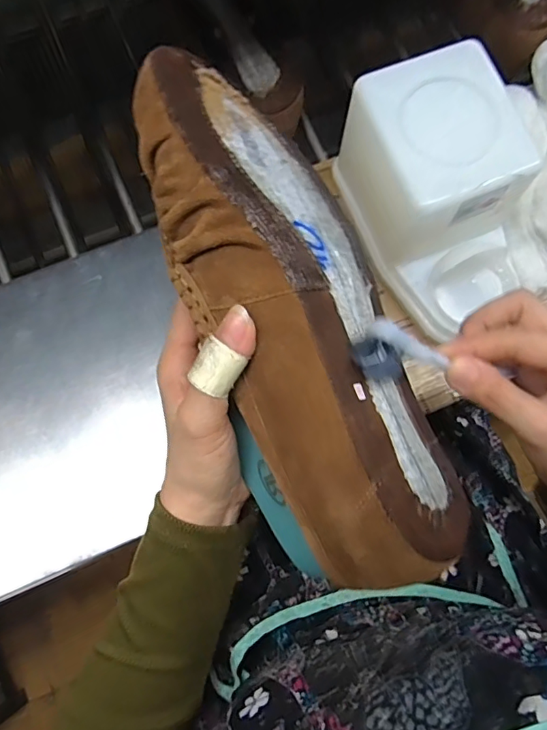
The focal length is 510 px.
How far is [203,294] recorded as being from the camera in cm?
24.3

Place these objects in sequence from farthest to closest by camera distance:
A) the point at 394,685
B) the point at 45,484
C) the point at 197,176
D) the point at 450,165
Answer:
the point at 45,484 → the point at 450,165 → the point at 197,176 → the point at 394,685

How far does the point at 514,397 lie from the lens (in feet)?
0.825

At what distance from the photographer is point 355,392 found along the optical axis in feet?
0.743

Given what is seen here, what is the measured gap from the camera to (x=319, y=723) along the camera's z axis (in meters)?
0.190

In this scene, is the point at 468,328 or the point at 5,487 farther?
the point at 5,487

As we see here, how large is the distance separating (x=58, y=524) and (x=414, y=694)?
29.0 cm

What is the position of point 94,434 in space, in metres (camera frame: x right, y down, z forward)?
(-0.139, 0.055, 0.399)

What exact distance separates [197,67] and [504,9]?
1.231 feet

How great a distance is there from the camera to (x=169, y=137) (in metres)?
0.236

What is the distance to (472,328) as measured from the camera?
0.281 metres

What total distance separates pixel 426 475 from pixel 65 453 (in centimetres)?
28.6

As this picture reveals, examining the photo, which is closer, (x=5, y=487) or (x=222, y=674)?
(x=222, y=674)

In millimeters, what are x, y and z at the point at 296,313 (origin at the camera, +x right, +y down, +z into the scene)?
(10, -22, 230)

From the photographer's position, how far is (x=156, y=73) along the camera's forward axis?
0.819 ft

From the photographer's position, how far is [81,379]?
412 millimetres

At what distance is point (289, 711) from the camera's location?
20.5 centimetres

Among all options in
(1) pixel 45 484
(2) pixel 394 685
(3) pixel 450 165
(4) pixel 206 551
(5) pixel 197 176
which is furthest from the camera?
(1) pixel 45 484

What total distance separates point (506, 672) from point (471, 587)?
0.531 feet

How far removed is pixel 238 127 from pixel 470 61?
0.202 metres

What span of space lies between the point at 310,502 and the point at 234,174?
151 mm

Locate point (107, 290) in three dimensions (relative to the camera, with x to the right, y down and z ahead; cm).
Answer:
(-13.7, -6.1, 43.4)

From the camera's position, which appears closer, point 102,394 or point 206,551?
point 206,551
